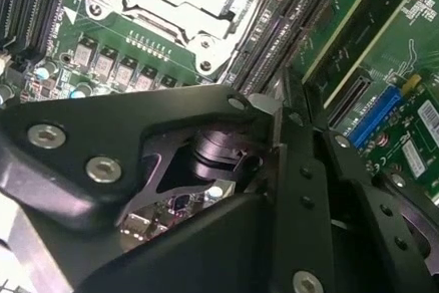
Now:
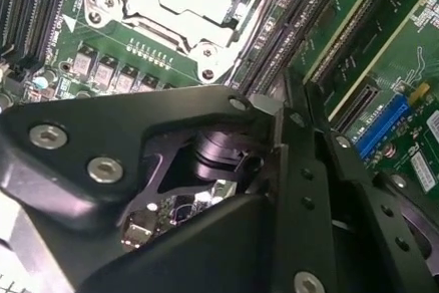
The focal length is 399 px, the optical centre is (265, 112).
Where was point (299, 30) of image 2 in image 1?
[294, 23]
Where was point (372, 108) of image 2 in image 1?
[365, 99]
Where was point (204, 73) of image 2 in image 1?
[202, 65]
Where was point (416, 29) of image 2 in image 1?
[408, 22]
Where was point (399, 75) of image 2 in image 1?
[391, 67]
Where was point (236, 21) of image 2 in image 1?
[232, 13]
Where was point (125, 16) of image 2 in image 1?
[125, 8]
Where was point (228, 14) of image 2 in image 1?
[225, 7]
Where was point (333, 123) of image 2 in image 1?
[327, 115]
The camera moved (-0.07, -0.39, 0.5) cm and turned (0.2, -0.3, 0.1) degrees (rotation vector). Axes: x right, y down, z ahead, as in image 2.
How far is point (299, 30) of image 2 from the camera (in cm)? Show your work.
In image 1: (294, 23)
Lens distortion: small
Corrected for the turn = (294, 23) rotated by (-0.2, 0.3, -0.1) degrees = (296, 24)
Shift in y = 24 - 30 = -6 px, too small to triangulate
Depth by eye: about 17.5 cm
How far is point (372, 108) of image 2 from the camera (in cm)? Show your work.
In image 1: (365, 99)
Lens distortion: small
Corrected for the turn = (365, 99) rotated by (-0.2, 0.3, -0.1) degrees = (367, 100)
Shift in y = 100 - 108 = -8 px, too small to triangulate
Depth by eye: about 19.6 cm
